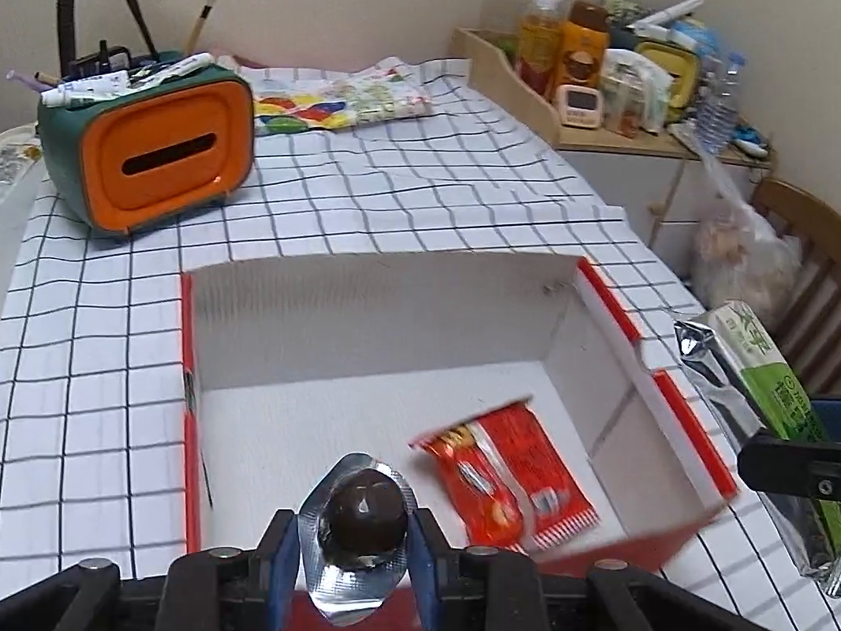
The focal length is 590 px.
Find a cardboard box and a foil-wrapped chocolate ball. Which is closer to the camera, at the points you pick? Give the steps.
Cardboard box: pixel (312, 361), depth ≈ 42.7 cm
Foil-wrapped chocolate ball: pixel (364, 514), depth ≈ 15.1 cm
Compare the depths: 15.1 < 42.7
Closer to the camera: foil-wrapped chocolate ball
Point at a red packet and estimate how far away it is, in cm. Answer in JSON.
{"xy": [509, 486], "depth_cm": 35.1}
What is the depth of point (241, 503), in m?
0.366
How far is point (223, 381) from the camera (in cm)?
42.2
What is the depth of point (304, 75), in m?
0.864
